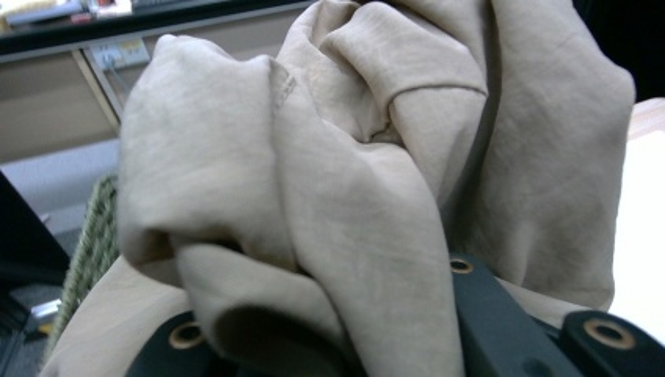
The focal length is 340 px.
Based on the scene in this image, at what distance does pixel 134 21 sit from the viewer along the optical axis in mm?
547

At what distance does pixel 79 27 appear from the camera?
0.524 m

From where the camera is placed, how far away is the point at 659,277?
0.301 meters

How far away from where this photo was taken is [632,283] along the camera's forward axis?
297 mm

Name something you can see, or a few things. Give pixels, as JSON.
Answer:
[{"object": "cloth", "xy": [330, 179]}]

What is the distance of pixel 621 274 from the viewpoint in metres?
0.305
